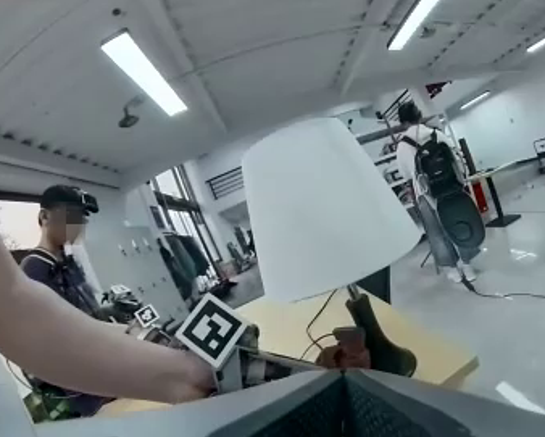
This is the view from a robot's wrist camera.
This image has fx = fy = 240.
closer to viewer the spot at pixel (228, 197) vs the spot at pixel (386, 139) - The spot at pixel (386, 139)
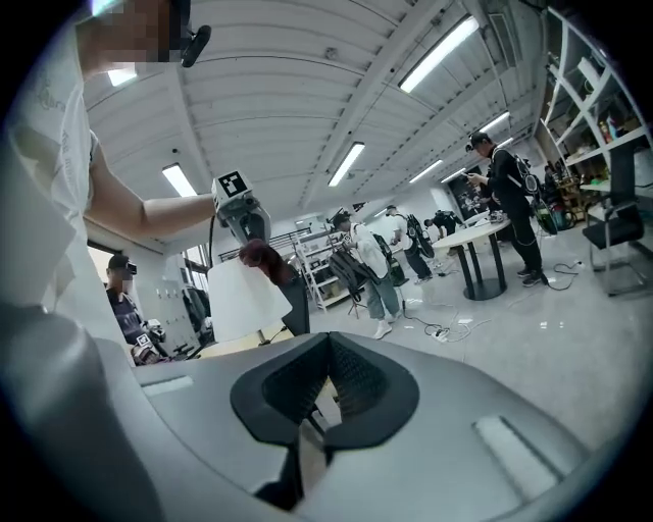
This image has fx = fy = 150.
closer to viewer the spot at pixel (315, 155) vs the spot at pixel (201, 166) - The spot at pixel (201, 166)
